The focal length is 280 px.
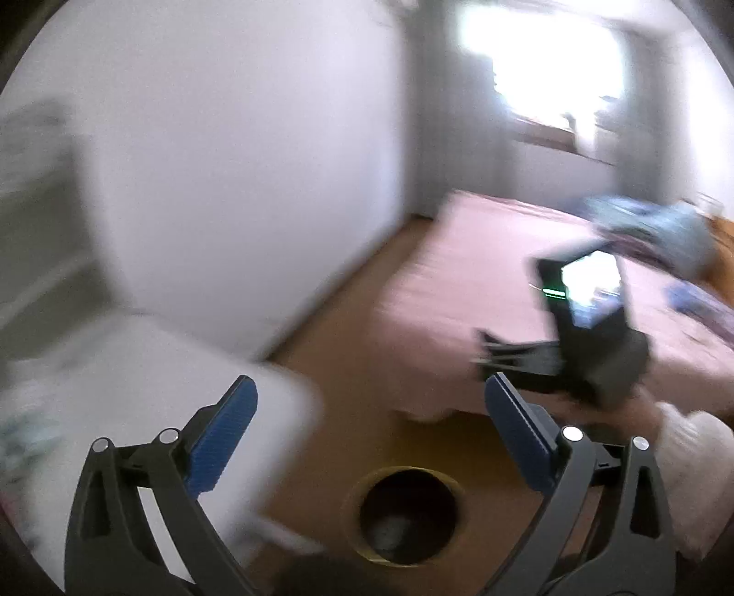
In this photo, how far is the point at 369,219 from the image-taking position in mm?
1741

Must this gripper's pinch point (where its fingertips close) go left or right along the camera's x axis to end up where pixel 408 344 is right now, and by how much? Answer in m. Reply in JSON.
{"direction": "right", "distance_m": 0.099}

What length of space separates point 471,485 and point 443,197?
256.8cm

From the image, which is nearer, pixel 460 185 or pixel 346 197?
pixel 346 197

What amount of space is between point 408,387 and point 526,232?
36.97 inches

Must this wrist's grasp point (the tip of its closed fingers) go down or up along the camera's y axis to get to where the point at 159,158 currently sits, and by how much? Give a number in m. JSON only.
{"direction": "up", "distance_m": 0.373}

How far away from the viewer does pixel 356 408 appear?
924 mm

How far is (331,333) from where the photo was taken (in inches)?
50.76

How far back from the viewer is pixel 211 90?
0.537m

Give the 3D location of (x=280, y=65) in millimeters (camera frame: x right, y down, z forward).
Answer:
(-318, -849, 728)

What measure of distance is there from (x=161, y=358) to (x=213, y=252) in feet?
1.773

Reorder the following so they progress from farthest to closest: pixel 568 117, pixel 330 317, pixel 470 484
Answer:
pixel 568 117, pixel 330 317, pixel 470 484

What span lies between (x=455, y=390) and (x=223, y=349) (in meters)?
0.735

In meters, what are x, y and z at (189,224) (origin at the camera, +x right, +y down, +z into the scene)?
(-0.479, -0.199, 0.631)

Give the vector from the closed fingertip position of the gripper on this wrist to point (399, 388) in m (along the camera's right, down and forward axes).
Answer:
(0.089, 0.215, 0.615)

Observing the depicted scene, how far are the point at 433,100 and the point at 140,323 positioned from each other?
2833mm

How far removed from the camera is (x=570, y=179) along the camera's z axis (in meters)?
1.995

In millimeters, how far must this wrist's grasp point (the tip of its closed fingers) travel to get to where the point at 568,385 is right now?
168

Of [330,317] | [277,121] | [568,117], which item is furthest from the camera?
[568,117]

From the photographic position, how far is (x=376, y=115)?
4.952 ft

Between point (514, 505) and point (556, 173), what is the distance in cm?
270.4

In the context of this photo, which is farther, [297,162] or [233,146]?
[297,162]

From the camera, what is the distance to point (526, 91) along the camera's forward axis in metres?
1.769

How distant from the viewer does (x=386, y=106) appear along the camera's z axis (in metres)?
1.599

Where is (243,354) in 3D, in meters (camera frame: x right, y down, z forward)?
(-0.457, 0.209, 0.953)

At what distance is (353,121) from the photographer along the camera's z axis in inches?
51.17

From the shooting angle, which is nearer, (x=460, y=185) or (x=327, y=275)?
(x=327, y=275)
